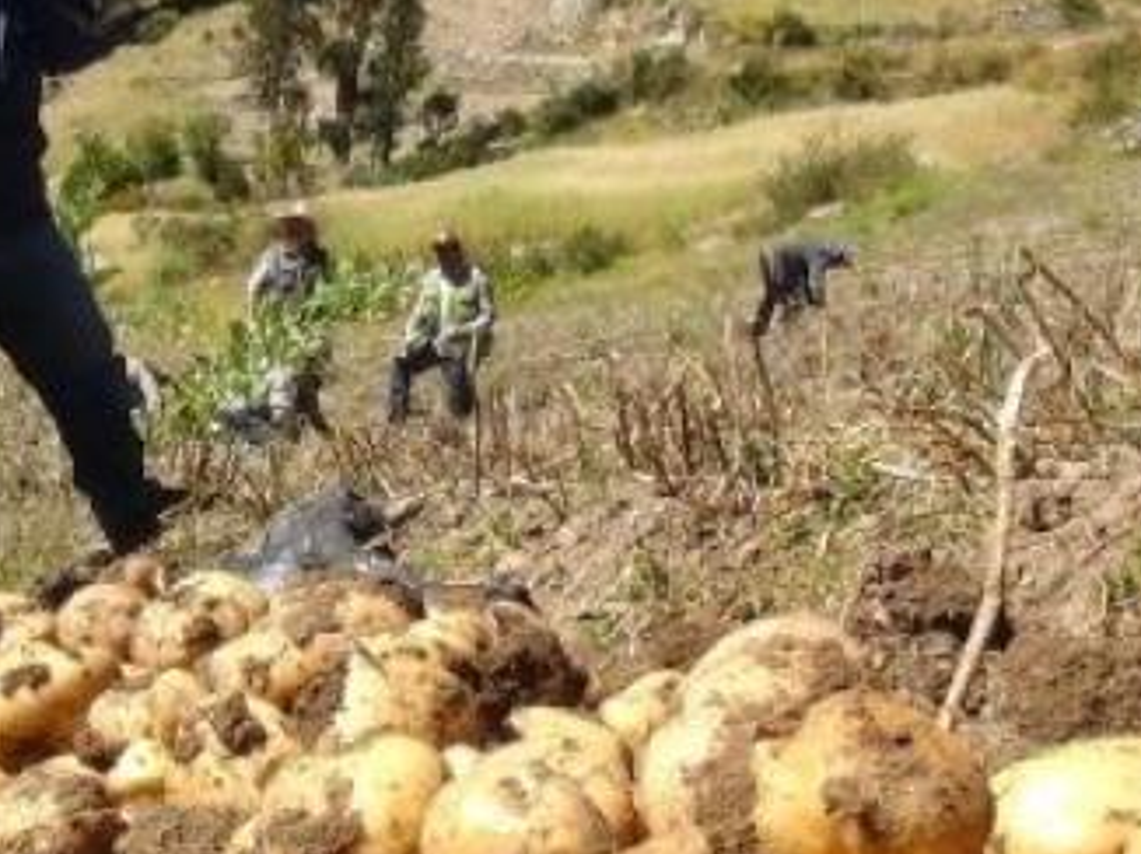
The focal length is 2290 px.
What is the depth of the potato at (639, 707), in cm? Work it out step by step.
Opposite edges: (612, 734), (679, 671)
Actual size ≈ 10.7 cm
Size in pixels = √((679 − 612)² + (734 − 671)²) = 92 px
Distance = focal length × actual size / size in pixels = 2290 × 10.7 / 92 = 266.3 cm
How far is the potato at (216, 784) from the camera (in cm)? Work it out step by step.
Opposite edges: (169, 781), (262, 789)
Actual size ≈ 11.2 cm
Size in pixels = √((262 − 169)² + (789 − 781)²) = 93 px
Distance = focal length × actual size / size in pixels = 2290 × 11.2 / 93 = 275.8 cm
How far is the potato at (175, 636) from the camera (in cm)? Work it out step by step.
Opposite edges: (131, 636), (221, 636)
Actual size ≈ 12.6 cm
Size in pixels = 221 − 131 = 90 px
Distance = focal length × actual size / size in pixels = 2290 × 12.6 / 90 = 320.6 cm
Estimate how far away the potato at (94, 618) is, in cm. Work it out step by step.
Opposite edges: (54, 615), (141, 615)
Actual size ≈ 12.4 cm
Size in pixels = 141 − 54 = 87 px
Distance = focal length × actual size / size in pixels = 2290 × 12.4 / 87 = 326.4 cm
